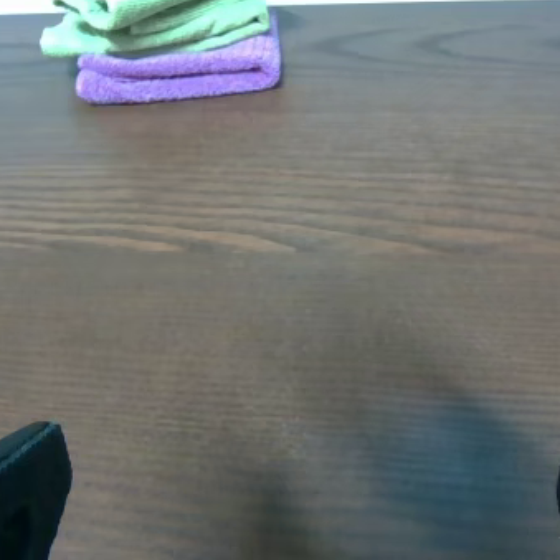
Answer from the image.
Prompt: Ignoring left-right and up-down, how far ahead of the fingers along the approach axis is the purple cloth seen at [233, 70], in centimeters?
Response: Approx. 35.7 cm

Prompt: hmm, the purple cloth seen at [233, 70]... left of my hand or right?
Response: Left

